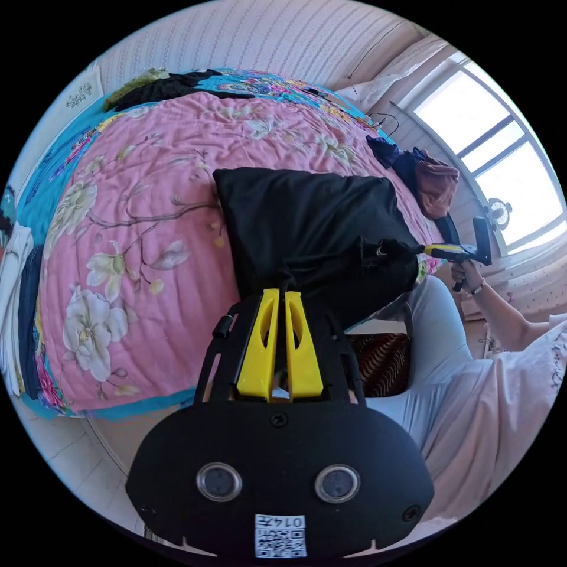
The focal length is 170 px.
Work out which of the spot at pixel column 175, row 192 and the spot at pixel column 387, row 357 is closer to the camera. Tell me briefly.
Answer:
The closer one is the spot at pixel column 175, row 192.
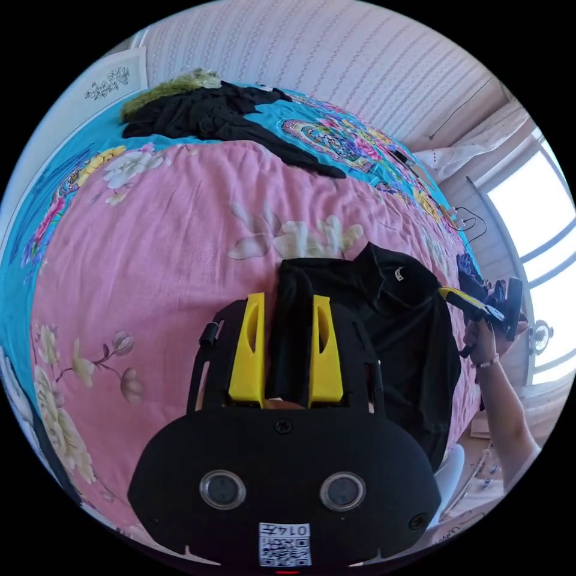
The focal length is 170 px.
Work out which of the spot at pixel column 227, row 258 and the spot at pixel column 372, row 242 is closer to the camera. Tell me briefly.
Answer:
The closer one is the spot at pixel column 227, row 258.
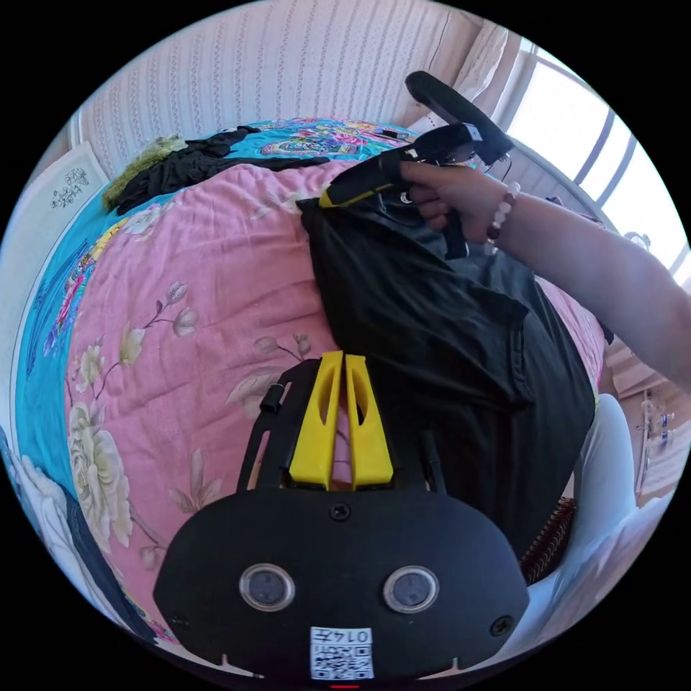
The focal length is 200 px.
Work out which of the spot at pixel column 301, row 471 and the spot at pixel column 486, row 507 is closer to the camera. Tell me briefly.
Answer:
The closer one is the spot at pixel column 301, row 471.
